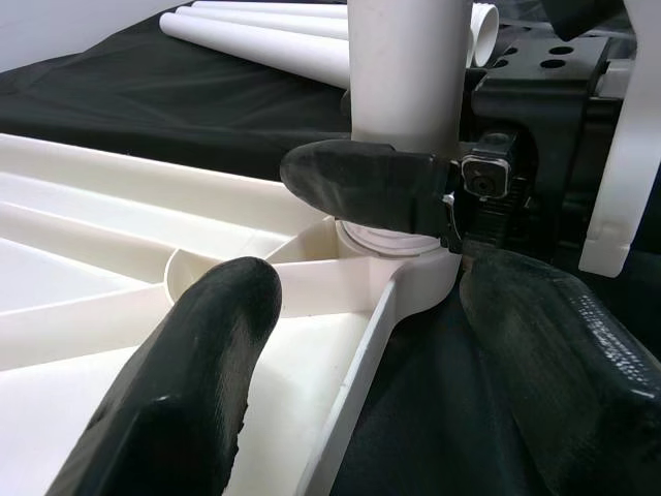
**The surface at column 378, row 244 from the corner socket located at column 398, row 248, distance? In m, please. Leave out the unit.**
0.007

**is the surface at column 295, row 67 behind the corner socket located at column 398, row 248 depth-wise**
yes

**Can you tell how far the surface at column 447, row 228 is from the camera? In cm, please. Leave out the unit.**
11.4

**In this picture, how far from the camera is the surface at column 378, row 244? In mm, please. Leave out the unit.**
152

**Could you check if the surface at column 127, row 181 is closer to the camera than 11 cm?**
no

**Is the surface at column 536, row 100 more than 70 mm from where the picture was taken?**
yes

